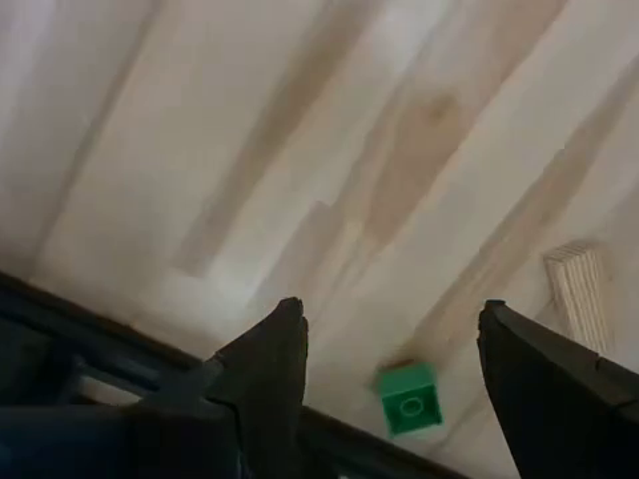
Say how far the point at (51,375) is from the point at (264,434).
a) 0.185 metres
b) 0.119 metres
a
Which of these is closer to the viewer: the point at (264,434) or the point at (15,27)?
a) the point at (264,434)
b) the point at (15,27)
a
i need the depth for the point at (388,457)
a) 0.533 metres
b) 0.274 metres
b
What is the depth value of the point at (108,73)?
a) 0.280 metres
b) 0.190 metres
b
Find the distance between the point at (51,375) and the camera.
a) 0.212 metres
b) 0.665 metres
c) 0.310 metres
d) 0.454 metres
a
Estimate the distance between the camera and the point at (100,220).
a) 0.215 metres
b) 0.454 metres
a
